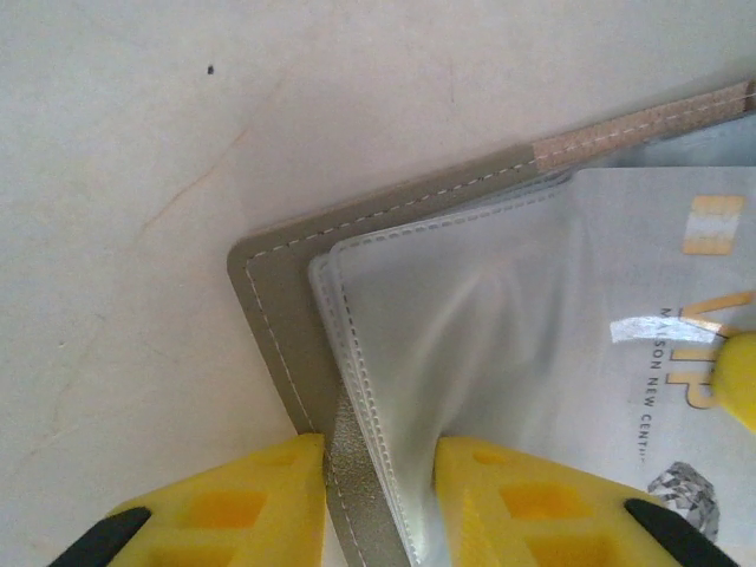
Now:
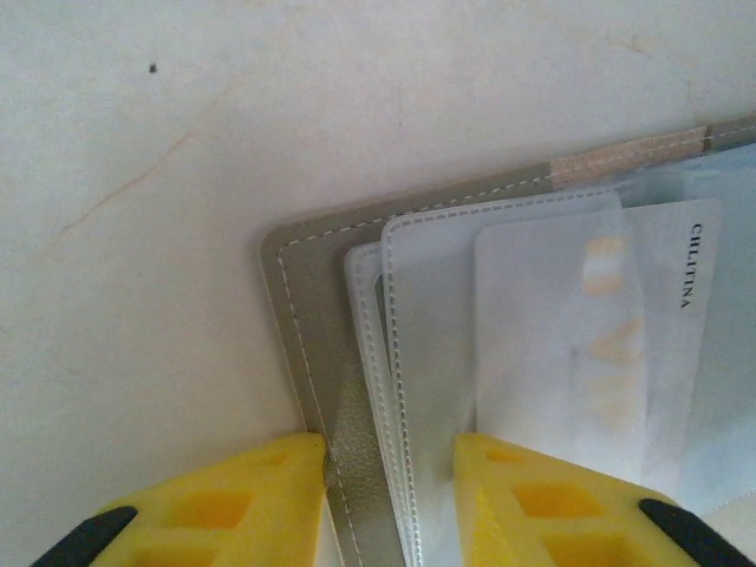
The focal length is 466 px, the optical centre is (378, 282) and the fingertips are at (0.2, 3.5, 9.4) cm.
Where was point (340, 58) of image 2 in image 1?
[388, 39]
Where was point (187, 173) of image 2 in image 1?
[246, 167]
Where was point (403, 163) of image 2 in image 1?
[457, 140]
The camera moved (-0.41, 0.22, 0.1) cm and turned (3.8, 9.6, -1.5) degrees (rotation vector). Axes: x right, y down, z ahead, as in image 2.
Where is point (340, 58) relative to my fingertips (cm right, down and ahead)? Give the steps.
In image 1: (388, 39)
Lens distortion: small
With the camera's turn undone = (388, 39) rotated by (-3.8, -9.6, 1.5) degrees = (316, 74)
Shift in x = 316 - 340 = -24 px
Pixels from centre = 316 - 378 = -62 px
Depth = (focal length · move right - pixels from centre · move ahead) / shift = (466 · (-0.41) - (-62) · 0.1) / (-24) = (-191.06 - (-6.2)) / (-24) = -184.86 / (-24) = 7.7 cm
Right of the camera = (x - centre x) · depth / focal length = (340 - 378) · 7.7 / 466 = -0.6 cm
Down from the camera = (y - centre y) · depth / focal length = (58 - 282) · 7.7 / 466 = -3.7 cm
Offset = (right, down, depth) - fingertips = (-0.6, -3.7, 7.7) - (0.2, 3.5, 9.4) = (-0.8, -7.2, -1.7) cm
Between the fingers? no
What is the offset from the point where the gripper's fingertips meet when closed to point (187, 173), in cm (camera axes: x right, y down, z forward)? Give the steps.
In image 1: (246, 167)
Lens distortion: small
With the camera's turn undone = (246, 167) rotated by (-3.8, -9.6, 1.5) degrees = (162, 189)
Shift in x = 162 - 187 = -25 px
Pixels from centre = 162 - 378 = -216 px
Depth = (focal length · move right - pixels from centre · move ahead) / shift = (466 · (-0.41) - (-216) · 0.1) / (-25) = (-191.06 - (-21.6)) / (-25) = -169.46 / (-25) = 6.8 cm
Right of the camera = (x - centre x) · depth / focal length = (187 - 378) · 6.8 / 466 = -2.8 cm
Down from the camera = (y - centre y) · depth / focal length = (173 - 282) · 6.8 / 466 = -1.6 cm
Offset = (right, down, depth) - fingertips = (-2.8, -1.6, 6.8) - (0.2, 3.5, 9.4) = (-3.0, -5.1, -2.6) cm
Between the fingers? no
